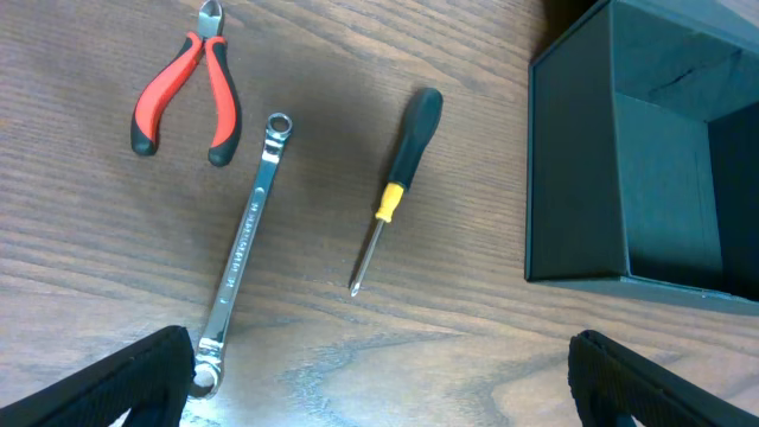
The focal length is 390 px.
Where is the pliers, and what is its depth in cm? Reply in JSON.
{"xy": [161, 89], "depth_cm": 22.0}
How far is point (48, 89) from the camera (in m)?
0.213
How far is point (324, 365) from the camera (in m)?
0.223
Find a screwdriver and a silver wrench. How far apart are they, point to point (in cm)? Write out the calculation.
Screwdriver: at (425, 104), depth ≈ 25.9 cm
Silver wrench: at (209, 355), depth ≈ 20.3 cm
Difference across the image ≈ 19.1 cm
Depth difference = 25.9 - 20.3 = 5.6 cm
Total distance = sqrt(difference across the image^2 + depth difference^2) = sqrt(19.1^2 + 5.6^2) = 19.9 cm
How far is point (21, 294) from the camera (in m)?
0.190
